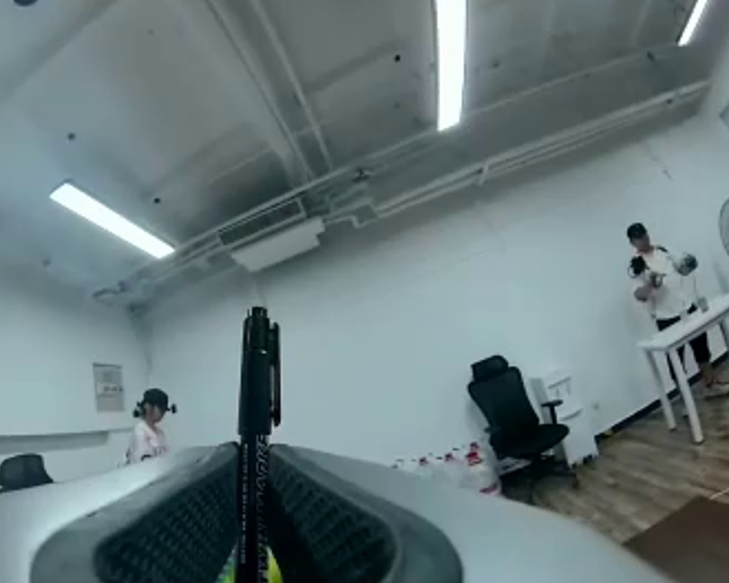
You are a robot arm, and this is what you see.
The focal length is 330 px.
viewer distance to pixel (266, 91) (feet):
7.2
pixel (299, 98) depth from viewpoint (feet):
8.0
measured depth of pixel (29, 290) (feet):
7.2
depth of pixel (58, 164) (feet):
6.0
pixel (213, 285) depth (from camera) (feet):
12.6
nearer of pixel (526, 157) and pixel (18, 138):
pixel (18, 138)
